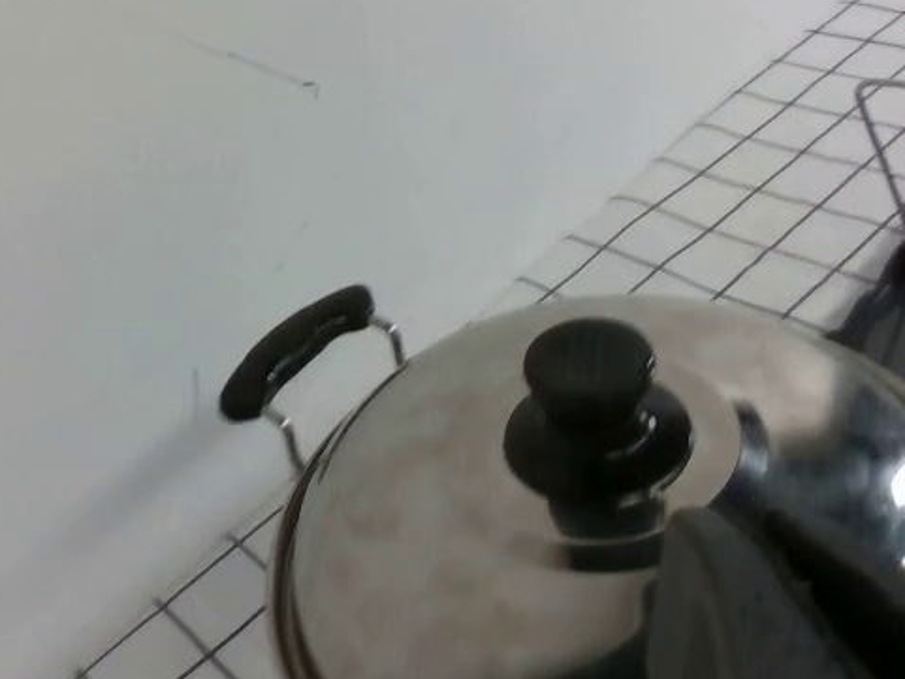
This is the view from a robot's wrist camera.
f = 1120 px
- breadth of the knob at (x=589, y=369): 36 mm
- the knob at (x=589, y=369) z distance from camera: 330 mm
